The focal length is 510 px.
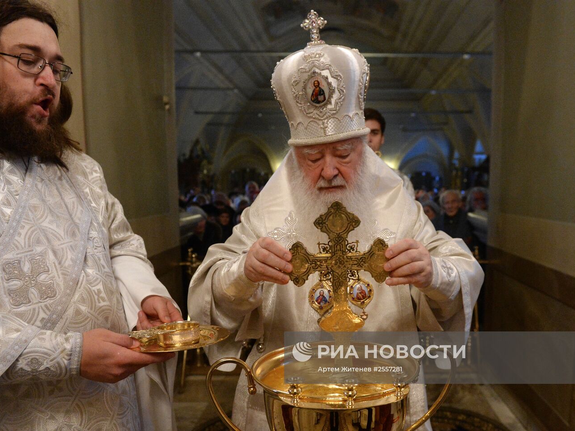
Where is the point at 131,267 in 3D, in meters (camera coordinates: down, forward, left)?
(0.18, 1.70, 0.53)

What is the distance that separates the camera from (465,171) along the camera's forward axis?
478 centimetres

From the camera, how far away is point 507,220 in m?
4.45

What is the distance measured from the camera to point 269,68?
4726mm

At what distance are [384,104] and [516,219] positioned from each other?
1568 millimetres

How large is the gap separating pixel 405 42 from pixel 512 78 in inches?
41.5

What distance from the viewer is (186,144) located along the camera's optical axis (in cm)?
464

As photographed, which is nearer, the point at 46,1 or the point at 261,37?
the point at 46,1

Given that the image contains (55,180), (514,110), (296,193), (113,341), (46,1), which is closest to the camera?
(113,341)

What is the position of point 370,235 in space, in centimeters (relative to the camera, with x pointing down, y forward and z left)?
(7, 183, -30)

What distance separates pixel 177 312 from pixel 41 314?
41 centimetres

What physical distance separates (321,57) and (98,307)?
111 centimetres

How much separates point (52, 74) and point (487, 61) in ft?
14.0

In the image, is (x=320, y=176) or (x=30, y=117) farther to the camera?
(x=320, y=176)

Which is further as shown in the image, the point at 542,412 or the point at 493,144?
the point at 493,144

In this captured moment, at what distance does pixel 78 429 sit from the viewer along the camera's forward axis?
140 cm

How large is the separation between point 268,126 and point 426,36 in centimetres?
181

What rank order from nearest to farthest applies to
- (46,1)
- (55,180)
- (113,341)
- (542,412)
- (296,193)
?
(113,341)
(55,180)
(296,193)
(46,1)
(542,412)

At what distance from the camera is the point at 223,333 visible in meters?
1.37

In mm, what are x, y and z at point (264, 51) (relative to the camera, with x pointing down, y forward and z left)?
(-1536, 4749, 219)

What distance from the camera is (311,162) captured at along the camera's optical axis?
1.75m

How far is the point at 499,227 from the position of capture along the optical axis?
461cm

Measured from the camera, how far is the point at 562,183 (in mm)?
3383
